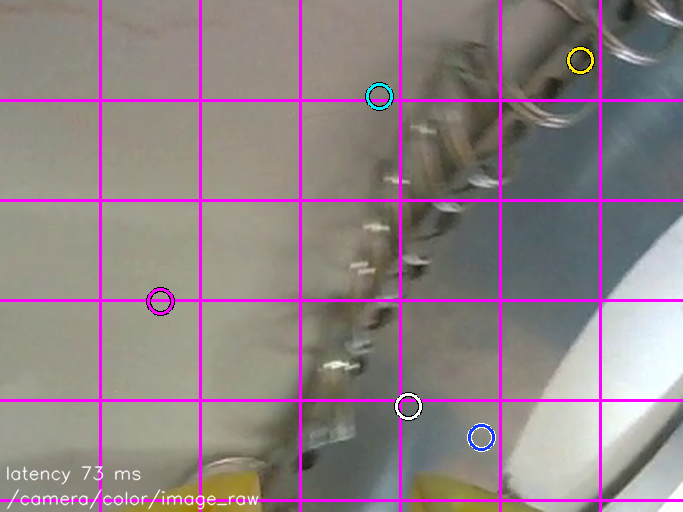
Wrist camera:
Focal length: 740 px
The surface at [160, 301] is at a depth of 11 centimeters.
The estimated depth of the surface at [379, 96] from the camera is 12 centimeters.
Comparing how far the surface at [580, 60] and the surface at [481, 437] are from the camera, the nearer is the surface at [580, 60].
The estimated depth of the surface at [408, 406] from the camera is 14 centimeters.
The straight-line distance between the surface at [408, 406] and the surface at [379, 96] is 6 centimeters.
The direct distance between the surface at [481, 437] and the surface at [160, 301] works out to 8 centimeters.
